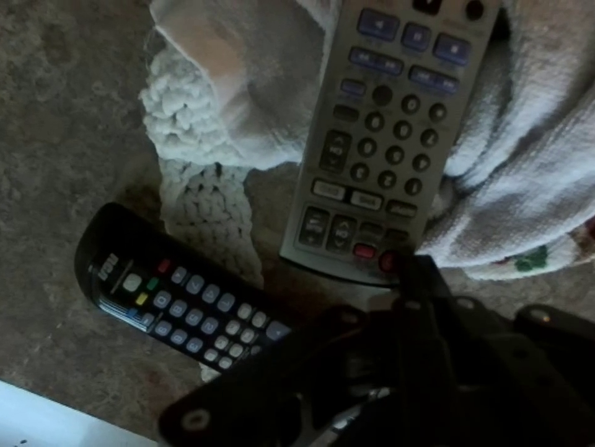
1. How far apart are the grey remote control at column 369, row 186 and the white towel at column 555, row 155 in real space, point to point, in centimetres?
Estimated: 6.8 centimetres.
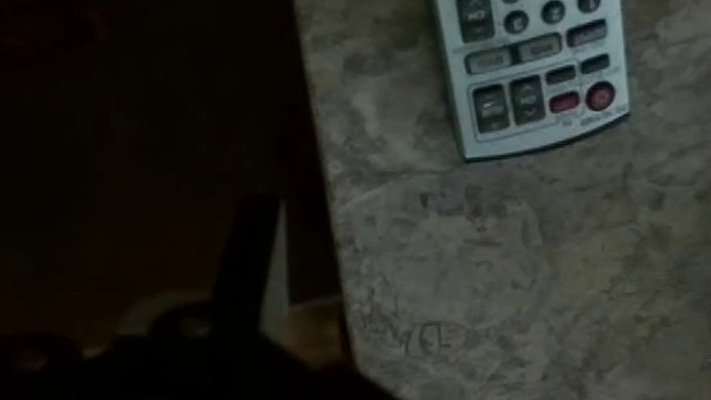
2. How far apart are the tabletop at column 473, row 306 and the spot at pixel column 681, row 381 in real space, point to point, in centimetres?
Estimated: 8.4 centimetres.
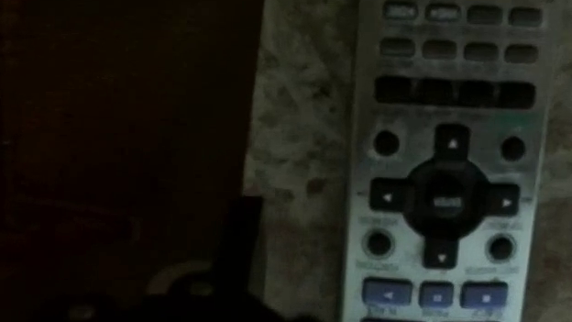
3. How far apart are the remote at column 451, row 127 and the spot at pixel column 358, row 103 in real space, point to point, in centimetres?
Estimated: 2.3 centimetres.
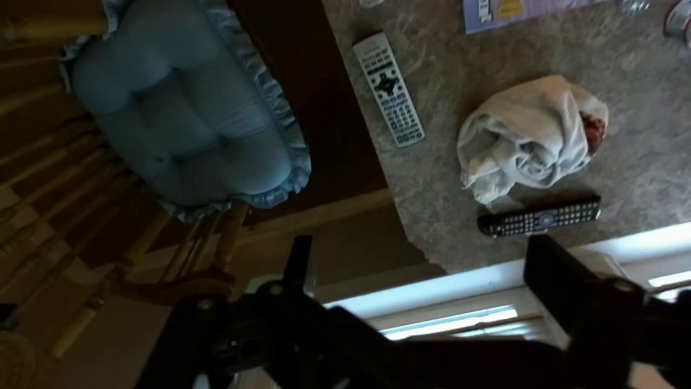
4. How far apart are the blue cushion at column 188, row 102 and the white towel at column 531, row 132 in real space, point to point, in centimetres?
Estimated: 62.2 centimetres.
